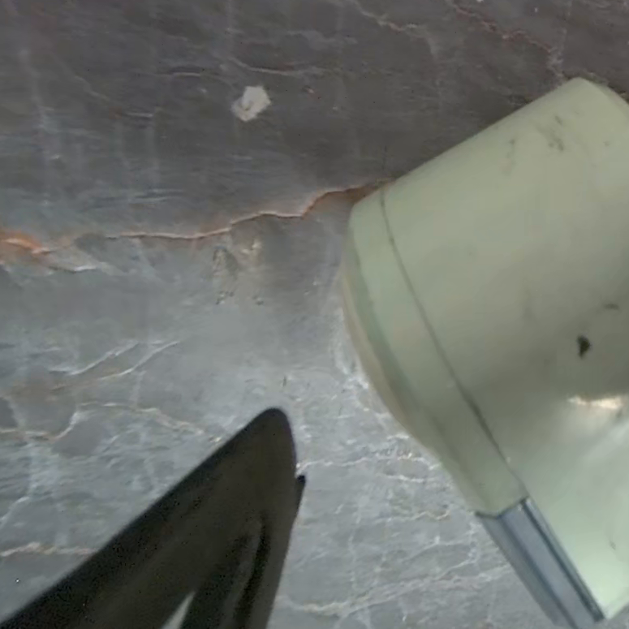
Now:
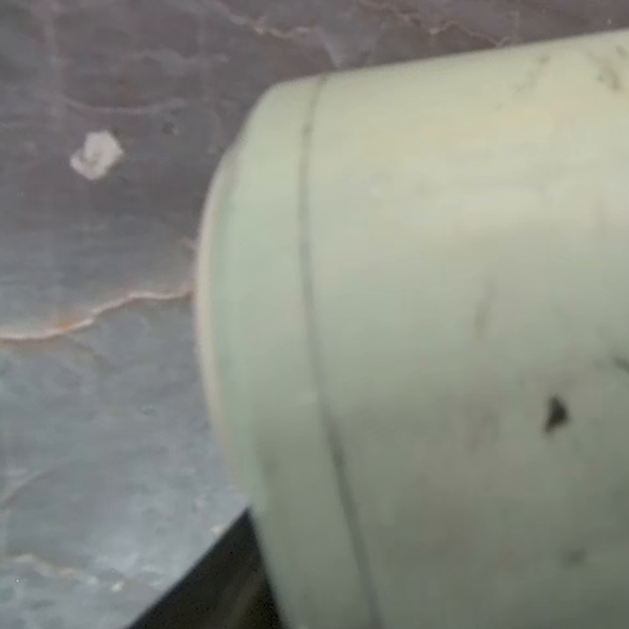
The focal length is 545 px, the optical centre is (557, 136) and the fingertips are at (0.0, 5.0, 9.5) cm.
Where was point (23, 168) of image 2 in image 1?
[195, 107]
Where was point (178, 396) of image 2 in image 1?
[286, 293]
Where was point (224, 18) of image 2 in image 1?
[357, 11]
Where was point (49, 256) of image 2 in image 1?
[205, 176]
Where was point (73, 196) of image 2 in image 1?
[229, 132]
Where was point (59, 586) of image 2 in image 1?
[174, 435]
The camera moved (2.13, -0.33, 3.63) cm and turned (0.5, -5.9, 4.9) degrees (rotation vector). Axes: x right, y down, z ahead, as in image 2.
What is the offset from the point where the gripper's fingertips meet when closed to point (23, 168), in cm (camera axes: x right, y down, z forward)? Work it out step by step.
In image 1: (195, 107)
Lens distortion: small
Without the rotation = (195, 107) rotated by (-0.5, 5.9, -4.9) degrees = (270, 140)
Disparity in x = 270 - 23 = 247 px
Pixels from centre = 270 - 557 = -287 px
Depth = (focal length * move right - pixels from centre * move ahead) / disparity = (545 * 2.13 - (-287) * 3.63) / 247 = (1160.85 - (-1041.81)) / 247 = 2202.66 / 247 = 8.9 cm
Right of the camera = (x - centre x) * depth / focal length = (23 - 557) * 8.9 / 545 = -8.7 cm
Down from the camera = (y - centre y) * depth / focal length = (168 - 136) * 8.9 / 545 = 0.5 cm
From the fingertips = (right, down, depth) - fingertips = (-8.7, 0.5, 8.9) - (0.0, 5.0, 9.5) = (-8.7, -4.5, -0.6) cm
Between the fingers? no
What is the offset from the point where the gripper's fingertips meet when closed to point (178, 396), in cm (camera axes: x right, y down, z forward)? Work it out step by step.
In image 1: (286, 293)
Lens distortion: small
Without the rotation = (286, 293) rotated by (-0.5, 5.9, -4.9) degrees = (366, 311)
Disparity in x = 366 - 178 = 188 px
Pixels from centre = 366 - 557 = -191 px
Depth = (focal length * move right - pixels from centre * move ahead) / disparity = (545 * 2.13 - (-191) * 3.63) / 188 = (1160.85 - (-693.33)) / 188 = 1854.18 / 188 = 9.9 cm
Right of the camera: about -6.9 cm
Down from the camera: about 4.4 cm
From the fingertips = (right, down, depth) - fingertips = (-6.9, 4.4, 9.9) - (0.0, 5.0, 9.5) = (-6.9, -0.6, 0.4) cm
Between the fingers? no
